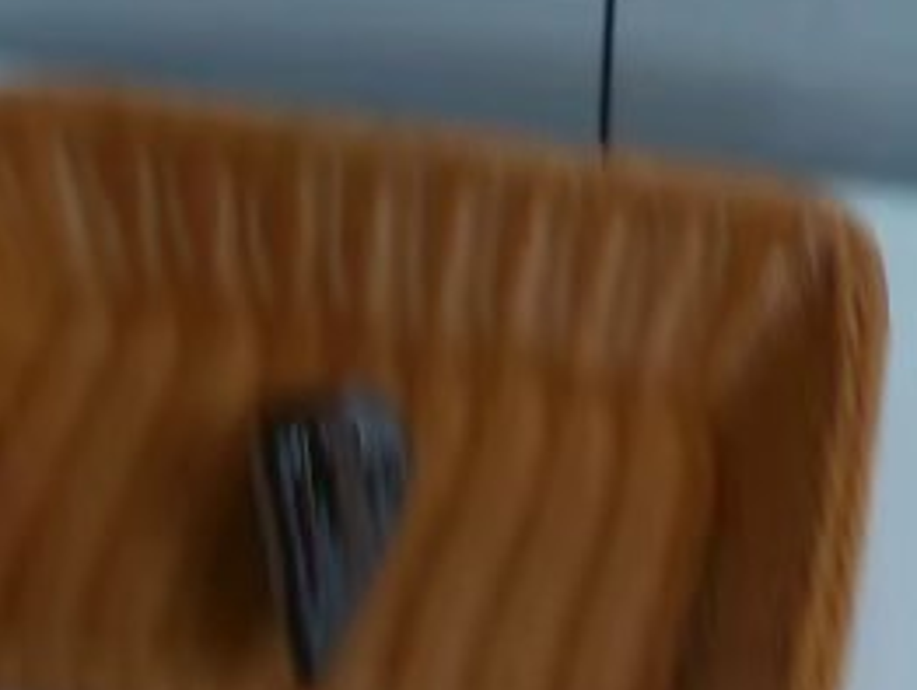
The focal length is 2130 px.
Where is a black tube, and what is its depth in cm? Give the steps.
Pixel: (334, 516)
Edges: (332, 394), (332, 663)
Apparent size = 663 - 394 = 269 px
Actual size: about 6.6 cm
Distance = focal length * actual size / apparent size = 2130 * 6.6 / 269 = 52.3 cm
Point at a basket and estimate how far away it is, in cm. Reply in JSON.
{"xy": [600, 488], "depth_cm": 63.8}
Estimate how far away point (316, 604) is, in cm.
52.7
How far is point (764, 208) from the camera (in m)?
0.620
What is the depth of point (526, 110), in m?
0.763
